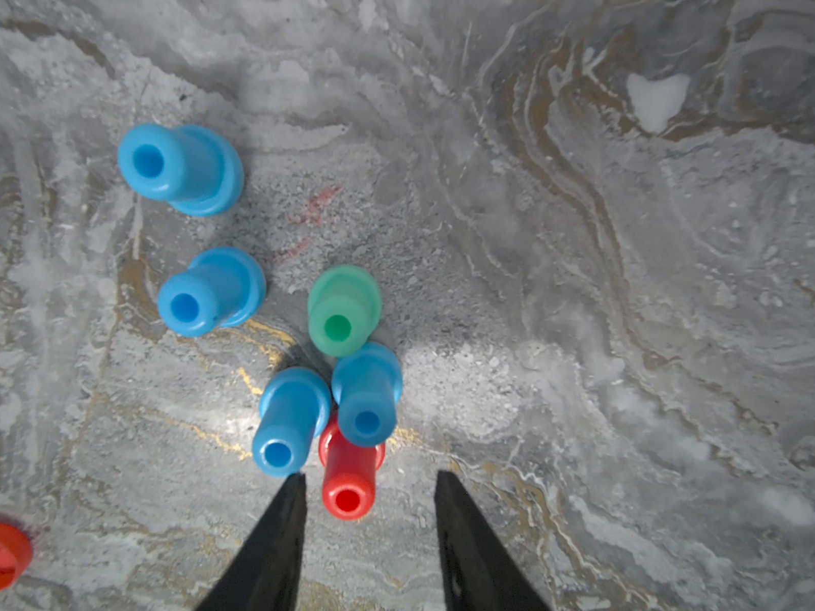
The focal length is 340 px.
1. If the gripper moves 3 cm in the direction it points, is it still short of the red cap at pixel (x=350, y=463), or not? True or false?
False.
